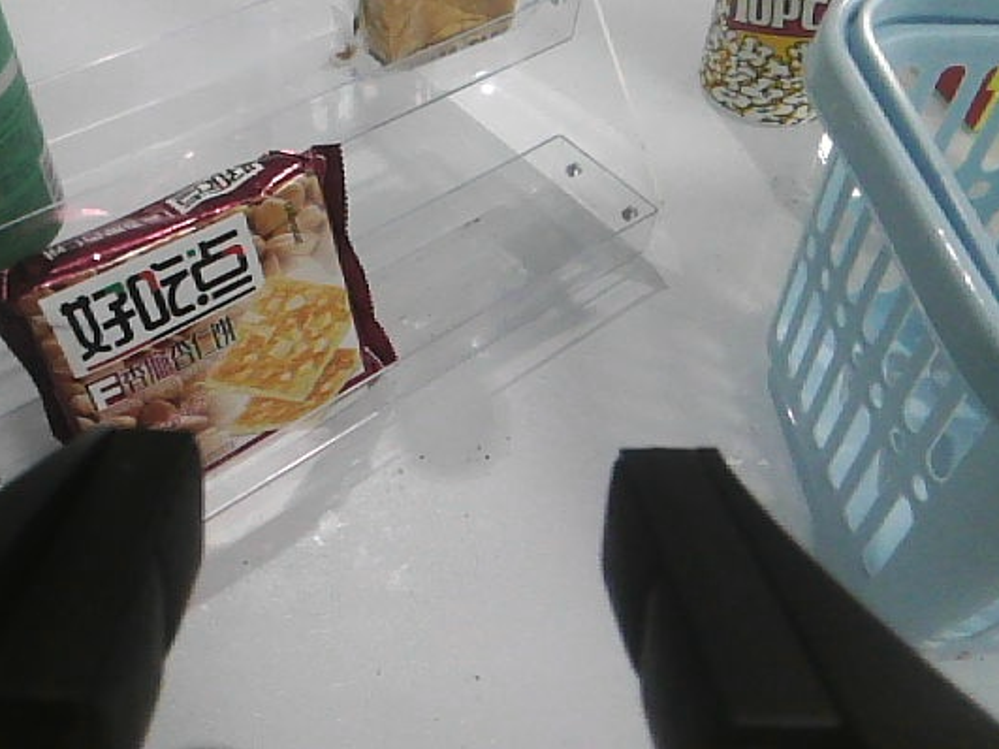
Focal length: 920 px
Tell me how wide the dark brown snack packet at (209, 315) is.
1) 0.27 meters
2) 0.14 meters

2

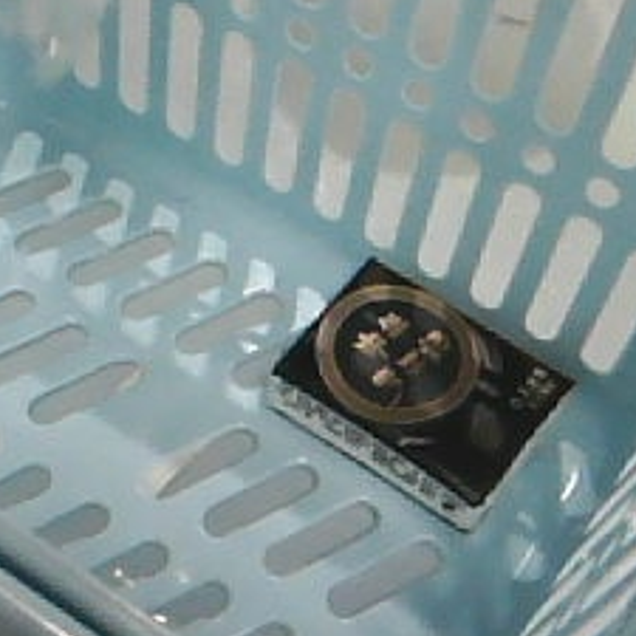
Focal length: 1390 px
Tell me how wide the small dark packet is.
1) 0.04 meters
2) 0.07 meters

2

